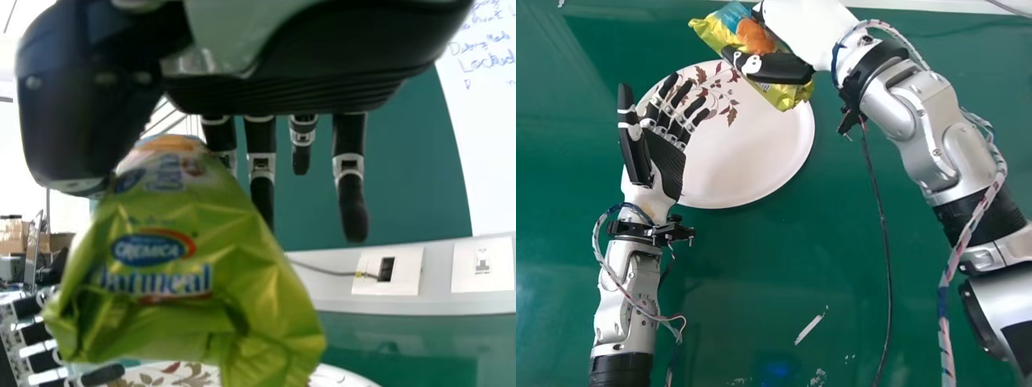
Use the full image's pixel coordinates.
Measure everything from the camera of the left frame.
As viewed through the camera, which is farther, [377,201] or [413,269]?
[377,201]

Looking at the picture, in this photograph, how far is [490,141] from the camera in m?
0.417

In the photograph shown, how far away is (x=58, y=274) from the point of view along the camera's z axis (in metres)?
1.074

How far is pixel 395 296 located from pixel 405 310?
27 mm

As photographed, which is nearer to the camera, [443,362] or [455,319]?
[443,362]

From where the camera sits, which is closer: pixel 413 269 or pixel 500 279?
pixel 500 279

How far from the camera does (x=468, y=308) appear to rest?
346 mm

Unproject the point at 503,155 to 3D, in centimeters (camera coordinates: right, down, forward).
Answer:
(36.3, -6.1, 40.1)

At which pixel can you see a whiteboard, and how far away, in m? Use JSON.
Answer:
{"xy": [491, 162], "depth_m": 0.415}

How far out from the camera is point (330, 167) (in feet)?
2.033

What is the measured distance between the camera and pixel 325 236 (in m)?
0.618

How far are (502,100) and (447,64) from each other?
12.1 centimetres

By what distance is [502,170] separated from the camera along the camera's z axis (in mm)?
402

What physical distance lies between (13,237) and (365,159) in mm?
2017

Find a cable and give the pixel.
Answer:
[314,268]

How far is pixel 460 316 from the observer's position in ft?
1.154

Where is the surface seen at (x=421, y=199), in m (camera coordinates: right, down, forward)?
(0.255, 0.010, 0.495)

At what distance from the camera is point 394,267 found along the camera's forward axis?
45.9 cm

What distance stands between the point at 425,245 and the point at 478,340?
0.207m
